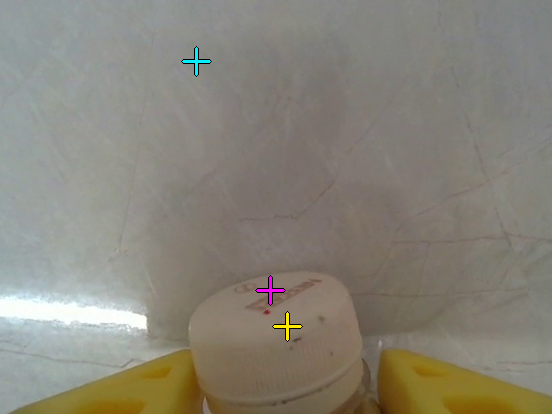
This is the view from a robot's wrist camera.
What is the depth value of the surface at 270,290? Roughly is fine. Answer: Around 9 cm.
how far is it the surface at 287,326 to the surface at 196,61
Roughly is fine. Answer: 5 cm or so.
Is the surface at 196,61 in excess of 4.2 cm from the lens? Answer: Yep
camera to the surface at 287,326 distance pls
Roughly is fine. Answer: 7 cm or so.
